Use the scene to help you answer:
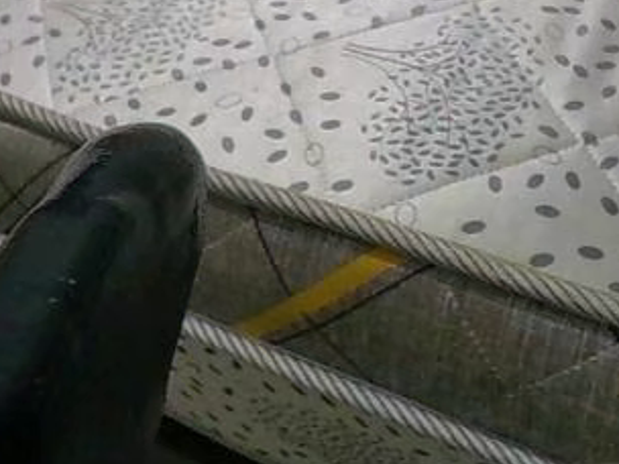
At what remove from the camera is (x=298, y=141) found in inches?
13.43

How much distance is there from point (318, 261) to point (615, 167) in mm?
121

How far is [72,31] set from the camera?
41.1 centimetres

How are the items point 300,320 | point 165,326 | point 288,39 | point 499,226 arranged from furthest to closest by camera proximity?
1. point 288,39
2. point 300,320
3. point 499,226
4. point 165,326

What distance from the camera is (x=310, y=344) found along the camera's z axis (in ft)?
1.113

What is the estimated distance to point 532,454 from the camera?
0.310m

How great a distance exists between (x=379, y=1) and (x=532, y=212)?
5.79 inches

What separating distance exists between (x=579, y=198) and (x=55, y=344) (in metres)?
0.268

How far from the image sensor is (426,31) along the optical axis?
14.67 inches

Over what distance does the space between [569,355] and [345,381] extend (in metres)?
0.097

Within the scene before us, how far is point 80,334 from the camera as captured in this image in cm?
6.6

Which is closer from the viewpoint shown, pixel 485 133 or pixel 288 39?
pixel 485 133

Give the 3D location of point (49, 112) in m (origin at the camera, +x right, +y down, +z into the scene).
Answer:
(-0.115, -0.054, 0.374)

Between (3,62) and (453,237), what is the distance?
240mm

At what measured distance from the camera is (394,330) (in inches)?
12.35

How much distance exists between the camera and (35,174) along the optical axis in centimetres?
37.6

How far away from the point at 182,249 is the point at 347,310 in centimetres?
22.9

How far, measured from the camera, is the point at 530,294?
0.284m

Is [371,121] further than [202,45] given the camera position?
No

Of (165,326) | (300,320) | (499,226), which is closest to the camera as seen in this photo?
(165,326)

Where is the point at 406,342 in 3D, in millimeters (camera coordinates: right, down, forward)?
(37, 41, 313)

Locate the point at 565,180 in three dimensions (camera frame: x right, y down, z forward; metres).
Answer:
(0.098, -0.020, 0.309)
